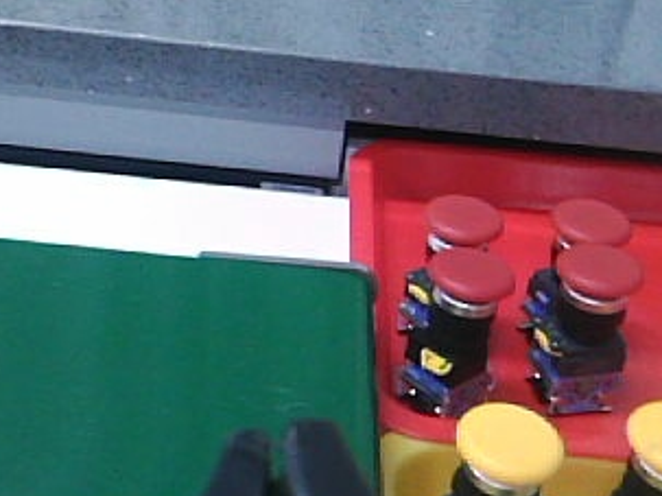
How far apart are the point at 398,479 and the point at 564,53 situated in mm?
303

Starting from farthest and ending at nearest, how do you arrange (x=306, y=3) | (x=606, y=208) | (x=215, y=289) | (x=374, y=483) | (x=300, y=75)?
(x=306, y=3) > (x=300, y=75) > (x=606, y=208) > (x=215, y=289) > (x=374, y=483)

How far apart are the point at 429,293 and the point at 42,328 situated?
18.6cm

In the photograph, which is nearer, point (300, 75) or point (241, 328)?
point (241, 328)

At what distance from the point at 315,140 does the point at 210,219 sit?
81mm

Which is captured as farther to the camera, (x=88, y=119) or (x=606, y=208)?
(x=88, y=119)

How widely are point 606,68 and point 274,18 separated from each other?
19.4 centimetres

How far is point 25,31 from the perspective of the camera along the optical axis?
59.1 cm

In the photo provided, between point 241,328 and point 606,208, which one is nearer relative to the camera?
point 241,328

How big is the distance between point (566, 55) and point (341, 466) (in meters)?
0.563

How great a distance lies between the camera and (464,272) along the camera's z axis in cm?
46.9

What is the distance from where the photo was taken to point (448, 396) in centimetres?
48.1

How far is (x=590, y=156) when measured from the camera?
64.7 centimetres

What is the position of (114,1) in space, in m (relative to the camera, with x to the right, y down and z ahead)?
(-0.128, -0.147, 0.630)

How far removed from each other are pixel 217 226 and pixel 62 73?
12.5cm

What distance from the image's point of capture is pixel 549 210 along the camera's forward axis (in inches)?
26.06

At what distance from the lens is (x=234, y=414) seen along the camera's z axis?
0.395 metres

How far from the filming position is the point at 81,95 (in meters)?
0.616

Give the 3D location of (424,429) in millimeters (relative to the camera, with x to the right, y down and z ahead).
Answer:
(39, 75, 453)

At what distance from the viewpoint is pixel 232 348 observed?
0.424 meters

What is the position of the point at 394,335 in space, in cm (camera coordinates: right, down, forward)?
(3.2, 4.4, 54.7)

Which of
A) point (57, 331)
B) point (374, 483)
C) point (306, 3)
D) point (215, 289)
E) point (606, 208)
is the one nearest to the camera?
point (374, 483)

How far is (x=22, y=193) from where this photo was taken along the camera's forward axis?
623 mm
